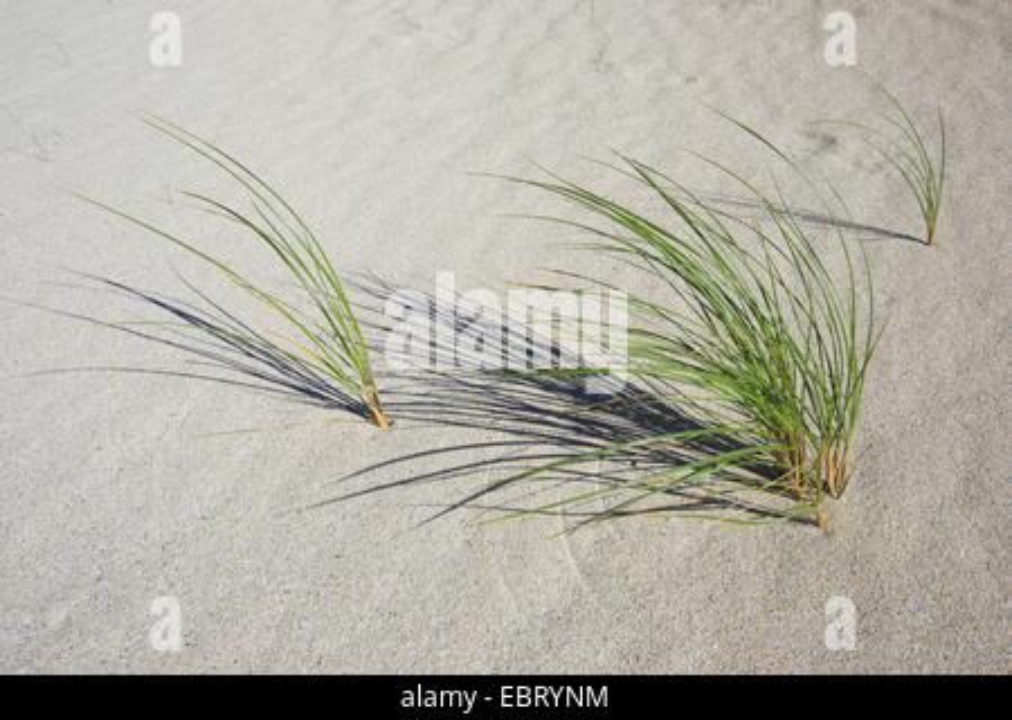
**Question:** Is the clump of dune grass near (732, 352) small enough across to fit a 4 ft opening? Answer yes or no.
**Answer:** Yes

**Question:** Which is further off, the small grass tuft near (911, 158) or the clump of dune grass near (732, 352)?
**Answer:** That would be the small grass tuft.

